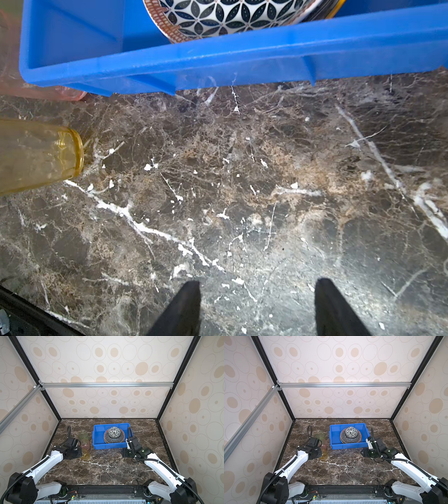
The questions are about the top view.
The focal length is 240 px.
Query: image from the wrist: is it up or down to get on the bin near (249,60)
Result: up
